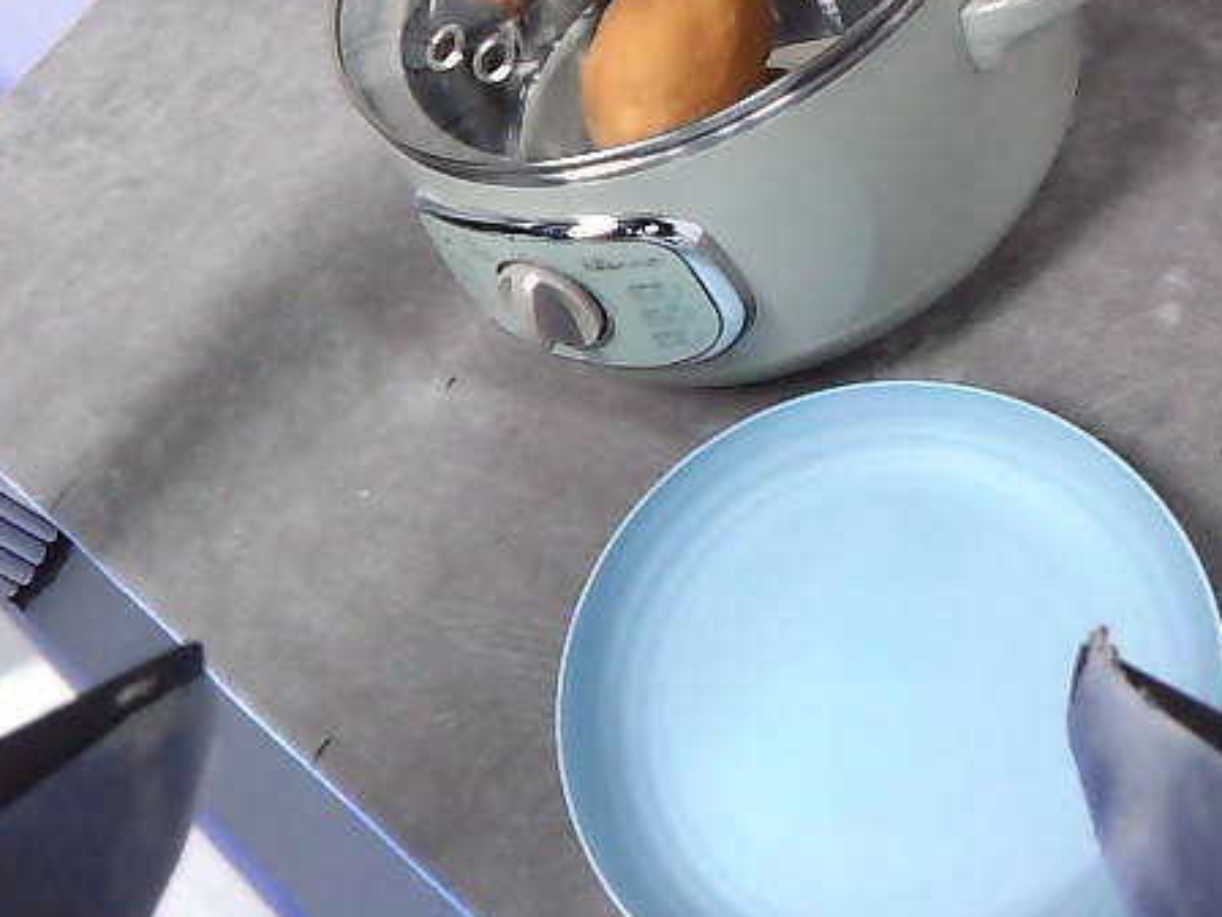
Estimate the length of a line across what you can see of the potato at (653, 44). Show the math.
Real size ≈ 7.4 cm
Edges: (582, 68), (773, 4)
Size in the image = √((773 - 582)² + (68 - 4)²) = 201 px
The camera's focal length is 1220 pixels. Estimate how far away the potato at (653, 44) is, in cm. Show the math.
Distance from the camera = focal length · real size / size in the image = 1220 · 7.4 / 201 = 44.9 cm
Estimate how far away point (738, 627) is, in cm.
41.2
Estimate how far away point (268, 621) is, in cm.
50.2
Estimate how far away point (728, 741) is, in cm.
39.4
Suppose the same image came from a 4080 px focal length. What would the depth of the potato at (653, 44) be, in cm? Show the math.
Distance from the camera = focal length · real size / size in the image = 4080 · 7.4 / 201 = 150.2 cm
